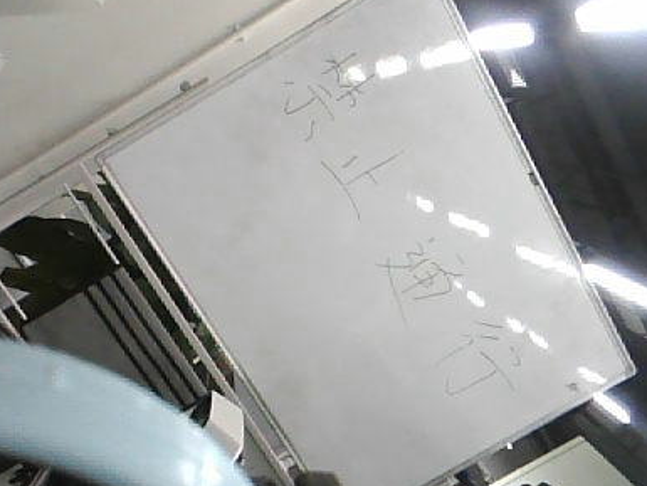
Prompt: Measure the width of the whiteboard at (350, 214) from the image.
Response: 34.2 inches

Prompt: How far is the whiteboard at (350, 214) to the pale blue handle at (36, 404)?
Response: 78.1 inches

Prompt: How far off is the whiteboard at (350, 214) from whoever took this picture?
Response: 79.7 inches

